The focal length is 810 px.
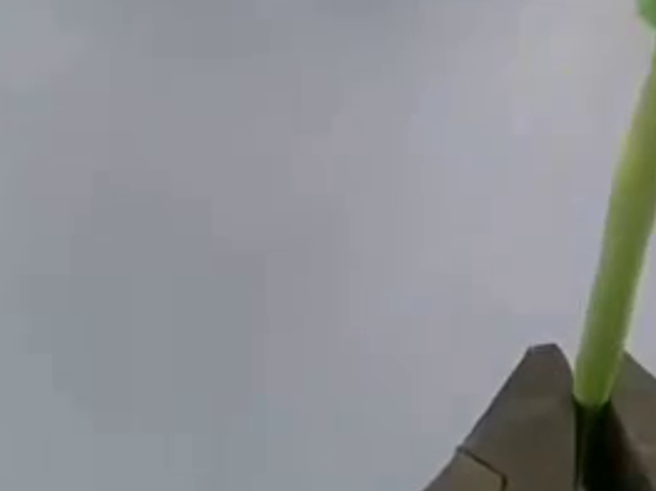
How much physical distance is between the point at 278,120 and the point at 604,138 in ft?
0.630

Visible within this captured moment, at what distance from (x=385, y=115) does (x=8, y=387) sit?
0.243m

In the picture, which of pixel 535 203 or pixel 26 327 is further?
pixel 535 203

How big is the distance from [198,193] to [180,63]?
4.87 inches

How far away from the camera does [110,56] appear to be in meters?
0.530

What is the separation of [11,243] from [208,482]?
16.7 centimetres

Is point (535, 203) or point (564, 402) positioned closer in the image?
point (564, 402)

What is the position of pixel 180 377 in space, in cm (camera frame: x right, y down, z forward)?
(-5.8, 5.4, 35.1)

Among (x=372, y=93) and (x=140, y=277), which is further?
(x=372, y=93)

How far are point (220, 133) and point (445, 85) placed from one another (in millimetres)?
140

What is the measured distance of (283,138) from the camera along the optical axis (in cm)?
46.7

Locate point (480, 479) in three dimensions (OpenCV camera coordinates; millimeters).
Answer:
(13, 20, 67)

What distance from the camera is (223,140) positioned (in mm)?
466

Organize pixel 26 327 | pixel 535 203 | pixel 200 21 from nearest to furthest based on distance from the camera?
pixel 26 327, pixel 535 203, pixel 200 21

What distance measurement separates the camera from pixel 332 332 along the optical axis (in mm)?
364

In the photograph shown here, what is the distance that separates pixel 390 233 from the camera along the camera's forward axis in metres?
0.409

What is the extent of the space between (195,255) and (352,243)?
0.074m

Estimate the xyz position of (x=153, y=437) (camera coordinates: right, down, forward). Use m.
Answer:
(-0.065, 0.074, 0.331)

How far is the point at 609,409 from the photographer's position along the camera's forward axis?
3.22 inches

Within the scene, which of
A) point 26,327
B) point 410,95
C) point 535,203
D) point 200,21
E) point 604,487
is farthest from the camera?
point 200,21

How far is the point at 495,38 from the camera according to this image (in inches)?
21.37

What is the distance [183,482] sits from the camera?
1.034 ft

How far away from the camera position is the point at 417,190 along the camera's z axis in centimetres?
43.0
